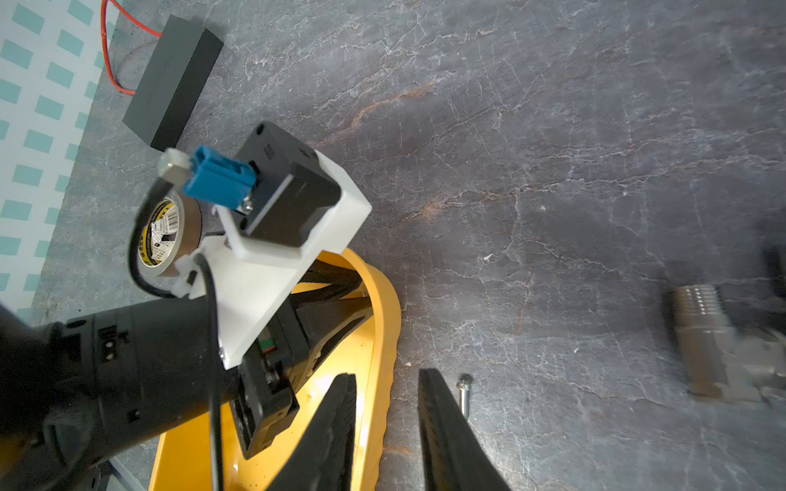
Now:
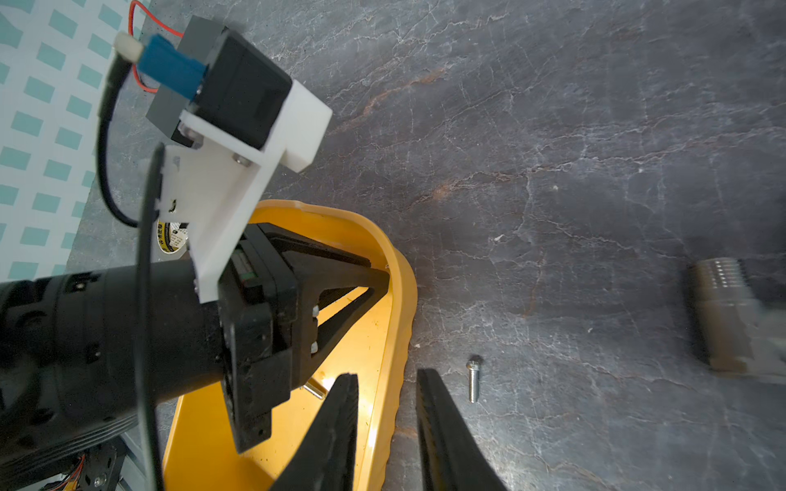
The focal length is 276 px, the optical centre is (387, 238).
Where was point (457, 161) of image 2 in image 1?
[446, 178]
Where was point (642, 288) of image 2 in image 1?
[625, 310]
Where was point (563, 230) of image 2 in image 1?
[551, 251]
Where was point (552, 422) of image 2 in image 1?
[539, 440]
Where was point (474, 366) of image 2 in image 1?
[464, 386]
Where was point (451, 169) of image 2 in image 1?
[440, 186]
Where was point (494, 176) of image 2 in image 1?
[483, 195]
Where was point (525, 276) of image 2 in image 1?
[513, 296]
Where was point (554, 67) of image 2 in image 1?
[541, 86]
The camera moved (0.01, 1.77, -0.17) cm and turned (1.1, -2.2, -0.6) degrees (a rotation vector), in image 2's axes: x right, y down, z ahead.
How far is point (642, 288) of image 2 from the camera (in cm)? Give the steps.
Same point in image 1: (625, 310)
Lens distortion: small
Without the rotation = (625, 310) rotated by (-1.1, 2.2, 0.6) degrees = (645, 321)
Disparity in y = 321 - 288 = 33 px
Pixels from centre = 321 - 238 = 83 px
Depth = (focal length · move down - pixels from centre · move ahead) / disparity = (276 · 1.77 - 83 · (-0.17)) / 33 = (488.52 - (-14.11)) / 33 = 502.63 / 33 = 15.2 cm
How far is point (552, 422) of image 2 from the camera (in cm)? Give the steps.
Same point in image 1: (539, 440)
Lens distortion: small, but non-square pixels can throw off triangulation
Estimated depth ≈ 16.7 cm
